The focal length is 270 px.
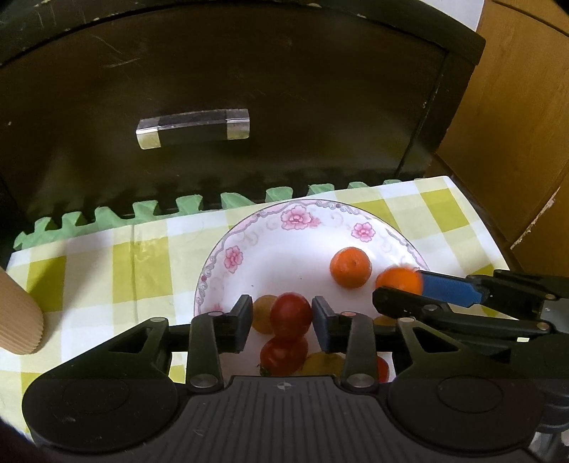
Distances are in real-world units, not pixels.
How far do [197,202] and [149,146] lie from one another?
0.264 feet

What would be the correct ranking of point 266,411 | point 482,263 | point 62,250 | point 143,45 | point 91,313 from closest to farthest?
point 266,411 < point 143,45 < point 91,313 < point 62,250 < point 482,263

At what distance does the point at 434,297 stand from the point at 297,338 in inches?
3.98

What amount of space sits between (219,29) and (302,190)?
18.4 cm

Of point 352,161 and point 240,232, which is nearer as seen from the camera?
point 240,232

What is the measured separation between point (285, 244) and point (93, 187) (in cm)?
19.9

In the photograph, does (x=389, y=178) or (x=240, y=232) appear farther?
(x=389, y=178)

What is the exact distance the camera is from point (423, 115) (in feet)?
0.77

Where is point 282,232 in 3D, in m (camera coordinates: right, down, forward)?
(-0.002, -0.007, 0.223)

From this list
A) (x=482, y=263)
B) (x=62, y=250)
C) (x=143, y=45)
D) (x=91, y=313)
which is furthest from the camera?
(x=482, y=263)

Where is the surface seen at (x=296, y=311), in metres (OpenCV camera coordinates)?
(0.007, 0.040, 0.148)

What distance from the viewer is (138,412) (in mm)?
44

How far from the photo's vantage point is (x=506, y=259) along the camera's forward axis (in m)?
0.55

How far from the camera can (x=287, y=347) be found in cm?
15.9

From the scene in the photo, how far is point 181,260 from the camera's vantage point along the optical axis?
216mm

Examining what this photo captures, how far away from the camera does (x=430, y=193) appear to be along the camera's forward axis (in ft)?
0.96

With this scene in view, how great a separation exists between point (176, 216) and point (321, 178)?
15.6 cm

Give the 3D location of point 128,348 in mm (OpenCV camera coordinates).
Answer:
(-54, 37, 75)

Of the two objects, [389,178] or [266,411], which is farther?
[389,178]

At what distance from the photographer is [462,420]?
0.04 m

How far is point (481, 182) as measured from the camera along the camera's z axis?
2.018 ft

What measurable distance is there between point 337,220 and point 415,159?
0.15 meters

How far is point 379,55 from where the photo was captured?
175 mm
